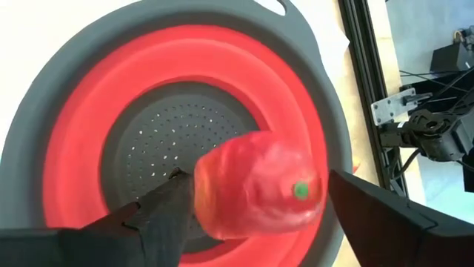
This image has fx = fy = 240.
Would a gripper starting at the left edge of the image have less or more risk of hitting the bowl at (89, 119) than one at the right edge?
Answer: More
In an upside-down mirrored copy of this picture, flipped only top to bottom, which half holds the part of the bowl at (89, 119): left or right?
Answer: Left
